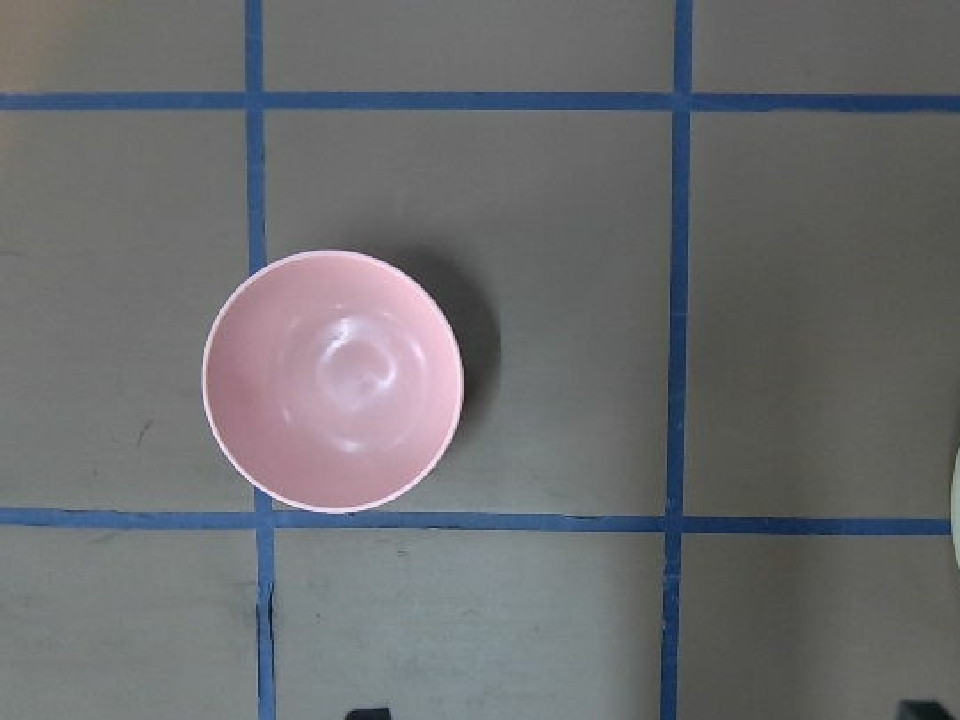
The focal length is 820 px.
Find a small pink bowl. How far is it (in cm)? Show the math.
Pixel: (329, 363)
Opposite edges: (201, 381), (463, 381)
Size in the image = 463 − 201 = 262 px
Real size ≈ 13.5 cm
Distance from the camera = focal length × real size ÷ size in the image = 820 × 13.5 ÷ 262 = 42.3 cm
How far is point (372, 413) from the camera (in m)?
0.469
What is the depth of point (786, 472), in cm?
47.6
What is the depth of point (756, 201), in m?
0.463
